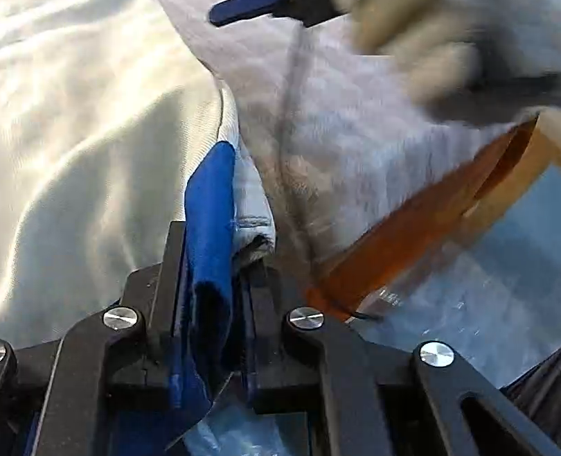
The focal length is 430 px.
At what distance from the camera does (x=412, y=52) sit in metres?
0.143

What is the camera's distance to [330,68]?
12.72 inches

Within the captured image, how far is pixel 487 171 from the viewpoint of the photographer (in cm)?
57.0

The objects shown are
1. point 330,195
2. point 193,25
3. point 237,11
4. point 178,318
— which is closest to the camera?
point 178,318

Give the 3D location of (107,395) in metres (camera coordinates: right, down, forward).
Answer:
(-0.028, 0.031, 0.066)

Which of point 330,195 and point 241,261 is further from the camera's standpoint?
point 330,195

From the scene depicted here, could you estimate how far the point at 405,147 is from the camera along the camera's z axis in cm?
27.2

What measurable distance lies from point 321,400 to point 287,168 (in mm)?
182

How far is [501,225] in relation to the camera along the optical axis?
2.470 ft

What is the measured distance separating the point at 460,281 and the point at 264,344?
64.9cm

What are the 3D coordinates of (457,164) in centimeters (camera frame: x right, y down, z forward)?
(14.2, -4.3, 31.8)

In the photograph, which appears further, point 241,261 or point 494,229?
point 494,229

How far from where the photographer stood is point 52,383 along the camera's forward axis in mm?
62

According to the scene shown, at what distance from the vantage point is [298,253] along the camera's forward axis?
22.7 cm

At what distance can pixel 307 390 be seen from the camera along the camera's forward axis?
3.07 inches

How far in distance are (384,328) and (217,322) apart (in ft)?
1.724

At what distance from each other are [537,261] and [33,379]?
844 millimetres

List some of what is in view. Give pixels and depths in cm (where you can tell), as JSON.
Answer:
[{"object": "plaid-covered bed", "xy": [347, 120], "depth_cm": 27.9}, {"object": "orange cloth", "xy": [430, 217]}]
